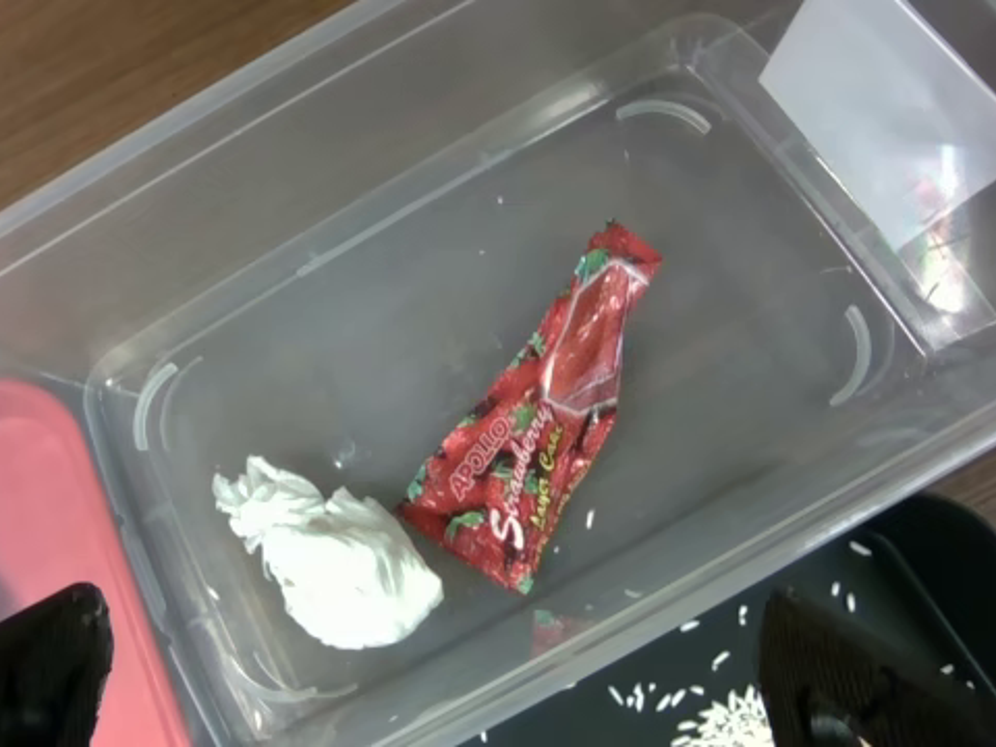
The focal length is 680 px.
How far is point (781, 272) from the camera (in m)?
0.258
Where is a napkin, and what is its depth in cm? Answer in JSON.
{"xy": [335, 561], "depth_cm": 21.4}
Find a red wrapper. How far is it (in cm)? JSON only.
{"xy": [552, 416], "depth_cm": 24.4}
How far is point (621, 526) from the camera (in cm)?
24.5
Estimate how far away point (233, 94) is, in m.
0.200
